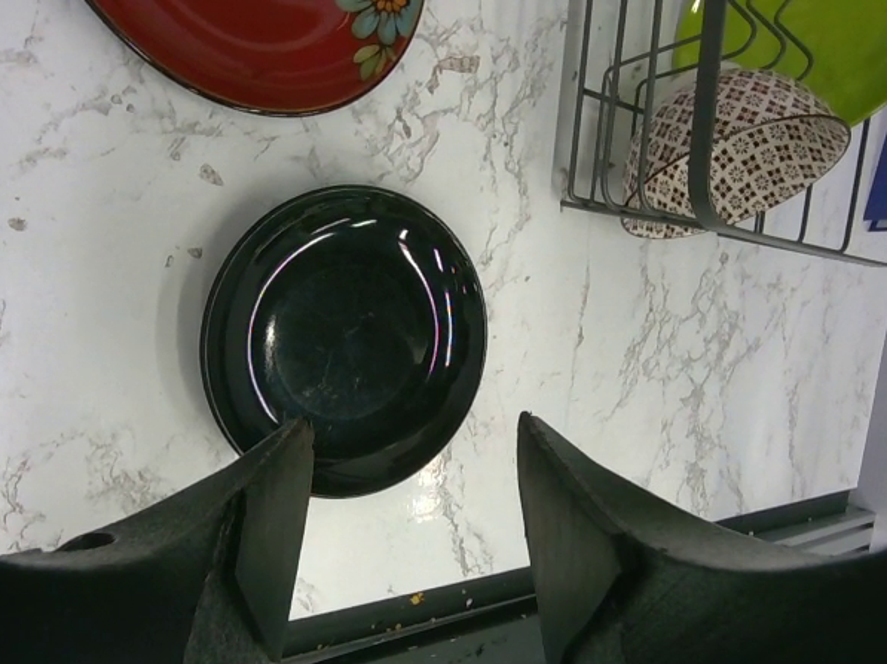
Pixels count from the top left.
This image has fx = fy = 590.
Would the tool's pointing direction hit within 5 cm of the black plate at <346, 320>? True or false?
False.
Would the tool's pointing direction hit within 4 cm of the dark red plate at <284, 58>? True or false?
False.
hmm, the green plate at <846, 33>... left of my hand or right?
Right.
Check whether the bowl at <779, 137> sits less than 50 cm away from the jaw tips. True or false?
True.
